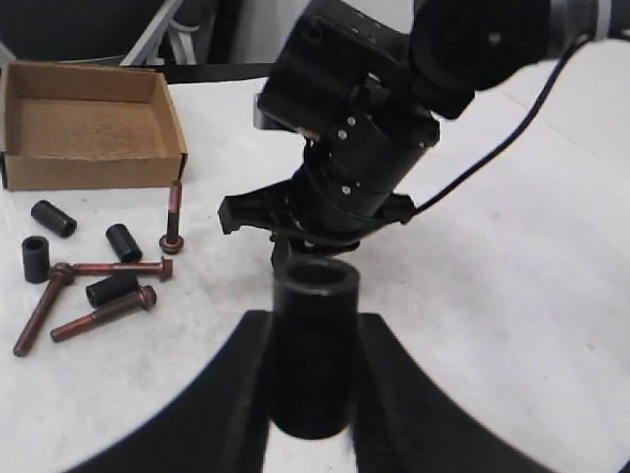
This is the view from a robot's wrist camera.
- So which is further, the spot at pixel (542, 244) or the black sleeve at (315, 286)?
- The spot at pixel (542, 244)
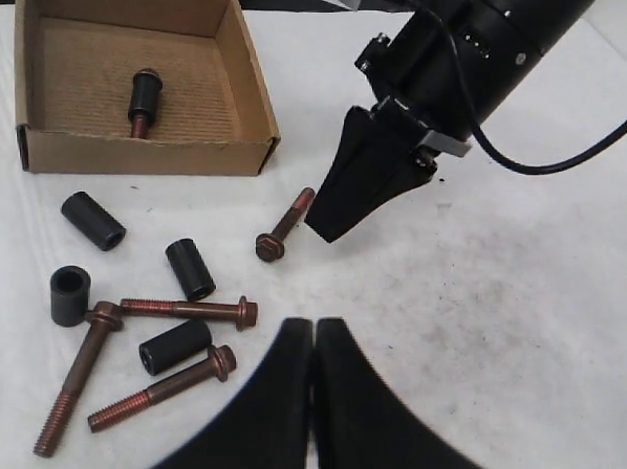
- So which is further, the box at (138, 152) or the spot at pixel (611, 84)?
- The spot at pixel (611, 84)
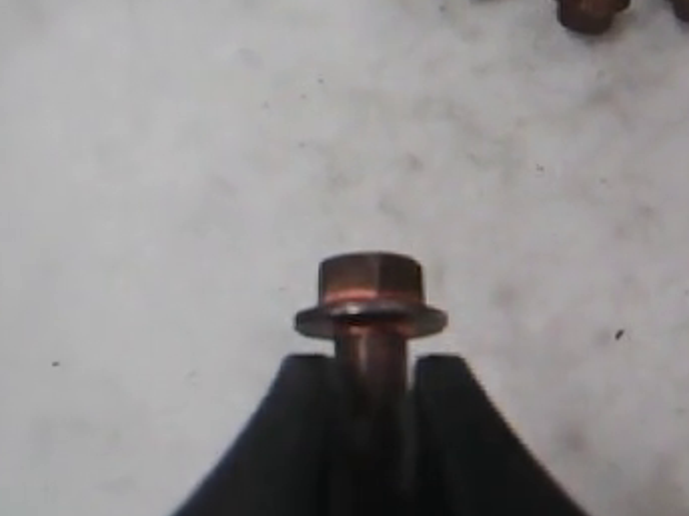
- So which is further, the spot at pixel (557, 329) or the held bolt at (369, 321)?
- The spot at pixel (557, 329)
